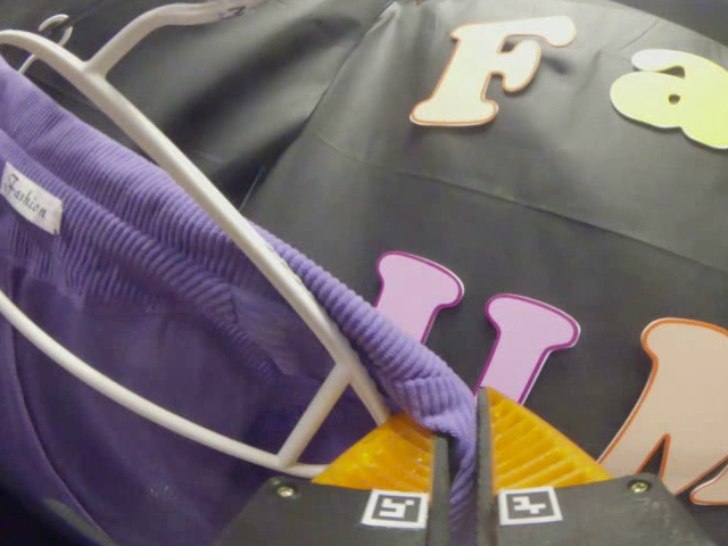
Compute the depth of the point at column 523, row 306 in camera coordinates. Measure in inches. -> 15.3 in
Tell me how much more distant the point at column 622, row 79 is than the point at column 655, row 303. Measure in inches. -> 3.7 in
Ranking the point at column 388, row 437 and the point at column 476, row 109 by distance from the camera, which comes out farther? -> the point at column 476, row 109
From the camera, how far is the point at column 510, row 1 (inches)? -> 23.2 in
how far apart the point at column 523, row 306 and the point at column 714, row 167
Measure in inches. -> 14.0 in
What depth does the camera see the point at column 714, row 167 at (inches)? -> 11.6 in
